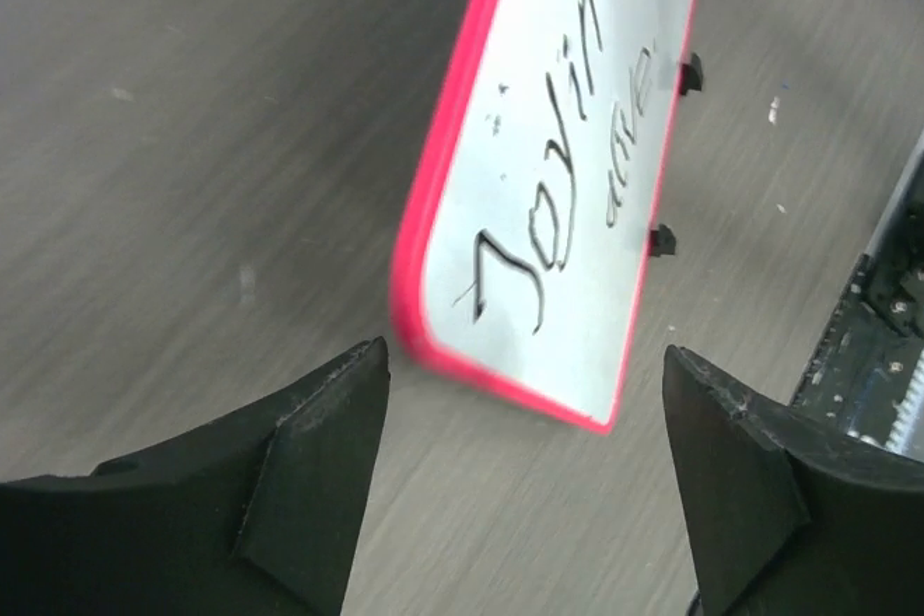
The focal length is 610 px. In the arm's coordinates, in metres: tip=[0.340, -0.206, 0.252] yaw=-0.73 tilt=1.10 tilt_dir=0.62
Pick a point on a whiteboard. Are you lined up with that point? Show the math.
Whiteboard: pixel (527, 220)
Going straight down, the gripper lands at: (484, 362)
Offset right in the picture ≈ 0.015 m
Offset up in the picture ≈ 0.046 m
Picture right, in the arm's axes = (cos(yaw), sin(yaw)) = (cos(-0.73), sin(-0.73)) = (0.745, -0.667)
Picture up, in the arm's axes = (-sin(yaw), cos(yaw)) = (0.667, 0.745)
Move = offset right * picture right + offset up * picture up = 0.015 * (0.745, -0.667) + 0.046 * (0.667, 0.745) = (0.042, 0.024) m
New position = tip + move = (0.340, -0.206) + (0.042, 0.024) = (0.382, -0.182) m
Distance to move = sqrt(0.042^2 + 0.024^2) = 0.048 m
Lined up (within 0.02 m)? 0.048 >= 0.02, so no
